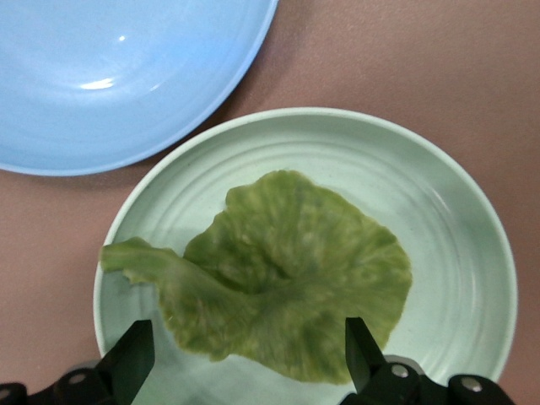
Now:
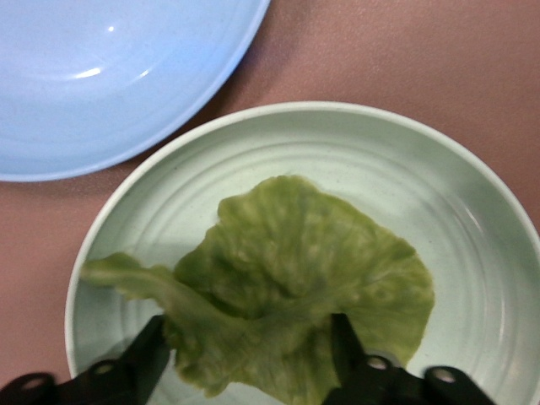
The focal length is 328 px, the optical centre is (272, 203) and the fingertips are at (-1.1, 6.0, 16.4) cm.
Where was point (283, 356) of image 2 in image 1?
[280, 331]
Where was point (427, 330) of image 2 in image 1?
[406, 305]
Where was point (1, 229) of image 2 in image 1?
[33, 219]
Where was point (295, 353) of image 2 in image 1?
[291, 328]
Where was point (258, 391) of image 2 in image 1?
[260, 365]
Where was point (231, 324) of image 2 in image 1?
[233, 297]
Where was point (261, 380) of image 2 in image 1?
[261, 354]
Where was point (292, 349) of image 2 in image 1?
[288, 325]
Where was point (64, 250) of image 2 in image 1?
[88, 238]
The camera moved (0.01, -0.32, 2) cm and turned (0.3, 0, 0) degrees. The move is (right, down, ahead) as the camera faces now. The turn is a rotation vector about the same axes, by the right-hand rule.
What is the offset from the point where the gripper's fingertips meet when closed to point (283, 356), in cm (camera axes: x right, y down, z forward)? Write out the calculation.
Same point in image 1: (280, 331)
Lens distortion: small
With the camera's turn undone = (280, 331) rotated by (-0.3, 0, 0) degrees = (280, 333)
Disparity in y = 333 - 356 = -23 px
Pixels from centre = 333 - 203 = 130 px
Depth = (focal length × move down - pixels from centre × move ahead) / disparity = (328 × (-0.32) - 130 × 2) / (-23) = (-104.96 - 260) / (-23) = -364.96 / (-23) = 15.9 cm
Right of the camera = (x - centre x) × depth / focal length = (283 - 272) × 15.9 / 328 = 0.5 cm
Down from the camera = (y - centre y) × depth / focal length = (356 - 203) × 15.9 / 328 = 7.4 cm
Offset = (right, down, depth) - fingertips = (0.5, 7.4, 15.9) - (-1.1, 6.0, 16.4) = (1.6, 1.4, -0.5) cm
If I closed now, would that point be between the fingertips? maybe
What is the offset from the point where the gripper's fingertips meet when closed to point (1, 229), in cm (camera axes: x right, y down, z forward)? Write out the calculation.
Same point in image 1: (33, 219)
Lens distortion: small
With the camera's turn undone = (33, 219) rotated by (-0.3, 0, 0) degrees = (33, 221)
Disparity in x = 33 - 1 = 32 px
Pixels from centre = 33 - 272 = -239 px
Depth = (focal length × move right - pixels from centre × move ahead) / disparity = (328 × 0.01 - (-239) × 2) / 32 = (3.28 - (-478)) / 32 = 481.28 / 32 = 15.0 cm
Right of the camera ≈ -12.6 cm
Down from the camera ≈ 1.2 cm
Offset = (right, down, depth) - fingertips = (-12.6, 1.2, 15.0) - (-1.1, 6.0, 16.4) = (-11.5, -4.8, -1.4) cm
If I closed now, would that point be between the fingertips? no
